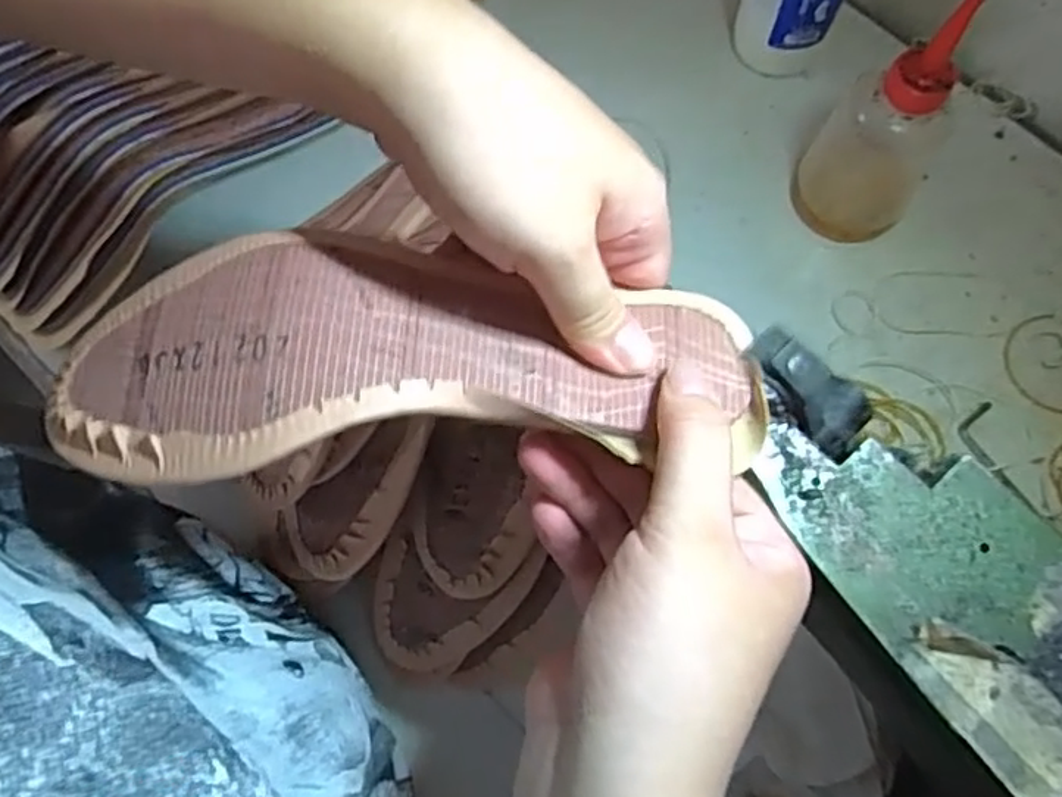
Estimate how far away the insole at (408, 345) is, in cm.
26.8
